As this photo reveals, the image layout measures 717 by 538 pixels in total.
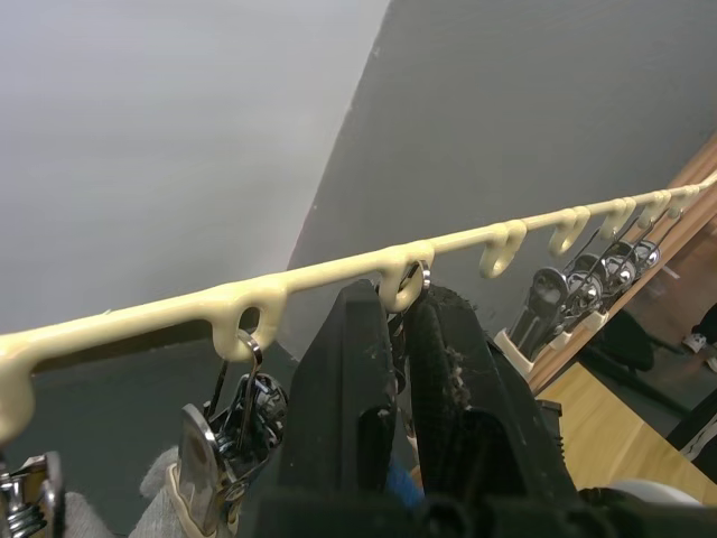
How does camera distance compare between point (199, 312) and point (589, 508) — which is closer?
point (589, 508)

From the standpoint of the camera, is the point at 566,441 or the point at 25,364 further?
the point at 566,441

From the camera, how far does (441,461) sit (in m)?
0.066

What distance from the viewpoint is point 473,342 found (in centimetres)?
7.5

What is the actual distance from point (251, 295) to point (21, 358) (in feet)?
0.118

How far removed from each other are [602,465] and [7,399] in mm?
461

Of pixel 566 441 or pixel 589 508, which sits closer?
pixel 589 508

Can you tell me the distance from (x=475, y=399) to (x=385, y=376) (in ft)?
0.045

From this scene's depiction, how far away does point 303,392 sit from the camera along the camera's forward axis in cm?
6.8

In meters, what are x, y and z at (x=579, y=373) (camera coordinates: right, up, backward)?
(0.251, -0.119, -0.499)

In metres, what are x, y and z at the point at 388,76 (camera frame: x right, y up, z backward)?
(0.053, 0.365, -0.828)

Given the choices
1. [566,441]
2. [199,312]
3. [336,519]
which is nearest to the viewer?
[336,519]

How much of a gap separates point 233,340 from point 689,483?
1.736 ft

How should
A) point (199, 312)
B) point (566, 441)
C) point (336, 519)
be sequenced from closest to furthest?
point (336, 519) < point (199, 312) < point (566, 441)

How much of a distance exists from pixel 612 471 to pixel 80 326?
463 millimetres

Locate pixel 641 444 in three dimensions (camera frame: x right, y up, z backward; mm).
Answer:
(287, -178, -444)

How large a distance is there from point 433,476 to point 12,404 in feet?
0.219

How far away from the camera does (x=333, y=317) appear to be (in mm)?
82

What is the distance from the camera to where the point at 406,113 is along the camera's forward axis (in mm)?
822

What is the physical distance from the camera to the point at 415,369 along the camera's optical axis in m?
0.080

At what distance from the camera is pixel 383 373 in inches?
2.65

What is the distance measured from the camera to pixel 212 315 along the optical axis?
78mm

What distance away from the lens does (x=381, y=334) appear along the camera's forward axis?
2.96 inches
